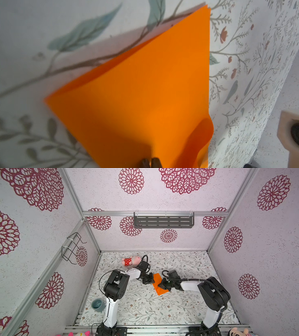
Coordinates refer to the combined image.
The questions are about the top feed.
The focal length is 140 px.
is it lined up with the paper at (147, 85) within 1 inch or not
No.
